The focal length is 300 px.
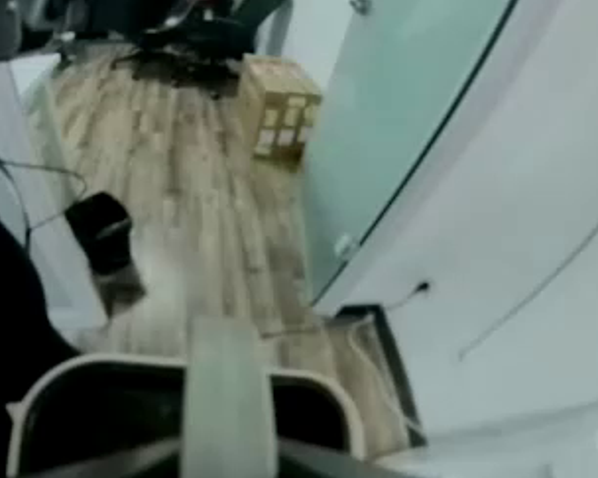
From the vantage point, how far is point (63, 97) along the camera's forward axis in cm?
179.4

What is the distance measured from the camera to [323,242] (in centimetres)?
119.5

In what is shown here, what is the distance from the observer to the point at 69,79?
2021 mm

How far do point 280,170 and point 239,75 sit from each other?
4.609 ft

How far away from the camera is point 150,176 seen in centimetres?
143.9

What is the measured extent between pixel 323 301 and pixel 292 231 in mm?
454

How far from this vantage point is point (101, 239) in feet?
2.77

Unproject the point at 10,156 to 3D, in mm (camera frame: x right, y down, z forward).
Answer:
(-495, -177, 374)

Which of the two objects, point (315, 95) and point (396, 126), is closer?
point (396, 126)

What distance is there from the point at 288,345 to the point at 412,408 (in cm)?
51.8

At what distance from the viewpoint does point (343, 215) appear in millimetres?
1081

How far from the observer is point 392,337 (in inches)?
45.70

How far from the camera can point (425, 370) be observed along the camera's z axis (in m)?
0.98

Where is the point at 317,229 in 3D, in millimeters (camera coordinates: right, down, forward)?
(79, -42, 1278)

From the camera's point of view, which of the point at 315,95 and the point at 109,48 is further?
the point at 109,48

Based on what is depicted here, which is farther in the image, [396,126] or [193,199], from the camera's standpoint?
[193,199]

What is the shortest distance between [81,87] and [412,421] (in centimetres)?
306.8
